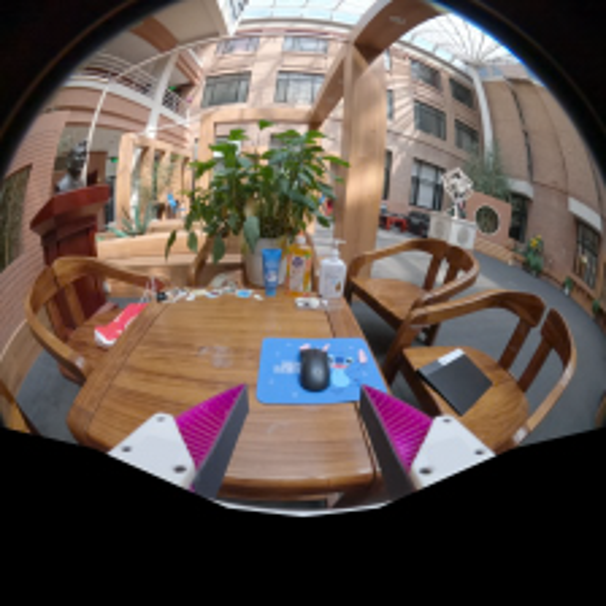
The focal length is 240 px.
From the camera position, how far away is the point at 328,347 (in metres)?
0.562

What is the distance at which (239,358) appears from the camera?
1.653 ft

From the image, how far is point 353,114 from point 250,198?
1.172m

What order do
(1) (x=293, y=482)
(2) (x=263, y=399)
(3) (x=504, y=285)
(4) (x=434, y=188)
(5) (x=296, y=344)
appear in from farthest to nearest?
(4) (x=434, y=188), (3) (x=504, y=285), (5) (x=296, y=344), (2) (x=263, y=399), (1) (x=293, y=482)

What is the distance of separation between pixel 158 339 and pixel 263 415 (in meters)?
0.356

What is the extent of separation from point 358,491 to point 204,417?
32.5 cm

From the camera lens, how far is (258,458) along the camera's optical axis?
294 millimetres

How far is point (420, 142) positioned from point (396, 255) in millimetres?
5665

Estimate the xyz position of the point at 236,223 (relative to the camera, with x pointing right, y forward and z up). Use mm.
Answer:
(-320, 1065, 380)

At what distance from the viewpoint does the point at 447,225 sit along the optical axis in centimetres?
464.2

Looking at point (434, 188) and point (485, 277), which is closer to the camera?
point (485, 277)

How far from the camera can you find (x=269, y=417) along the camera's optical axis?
369 millimetres

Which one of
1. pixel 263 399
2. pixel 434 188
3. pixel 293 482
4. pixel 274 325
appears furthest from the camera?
pixel 434 188

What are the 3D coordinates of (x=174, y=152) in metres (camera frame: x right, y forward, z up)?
(-3.935, 5.299, 4.561)

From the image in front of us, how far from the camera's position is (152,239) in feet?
6.574

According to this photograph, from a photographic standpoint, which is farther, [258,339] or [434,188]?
[434,188]

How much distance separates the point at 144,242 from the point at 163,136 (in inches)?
219.19

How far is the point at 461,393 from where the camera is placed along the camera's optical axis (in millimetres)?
600

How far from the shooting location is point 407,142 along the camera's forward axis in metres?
5.954

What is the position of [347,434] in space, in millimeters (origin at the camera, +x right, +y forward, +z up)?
(74, 346, -219)

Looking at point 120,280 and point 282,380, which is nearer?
point 282,380

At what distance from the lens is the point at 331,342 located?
58.1 cm

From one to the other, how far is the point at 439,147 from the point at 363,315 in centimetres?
810.7
